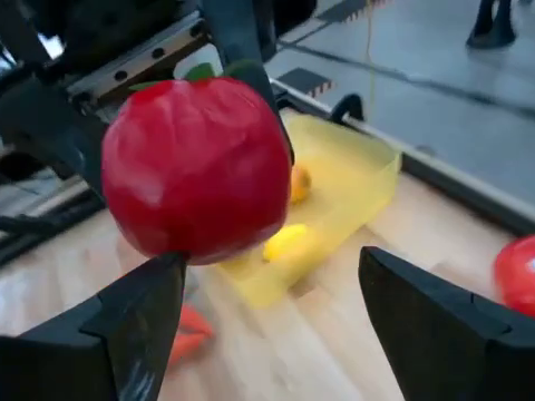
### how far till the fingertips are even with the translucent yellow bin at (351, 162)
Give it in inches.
16.3 inches

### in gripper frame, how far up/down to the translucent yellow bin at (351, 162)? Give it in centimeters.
7.3 centimeters down

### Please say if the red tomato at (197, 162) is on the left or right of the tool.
Left

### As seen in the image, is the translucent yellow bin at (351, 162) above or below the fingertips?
Above

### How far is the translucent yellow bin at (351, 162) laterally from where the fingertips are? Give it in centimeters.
15.1 centimeters right

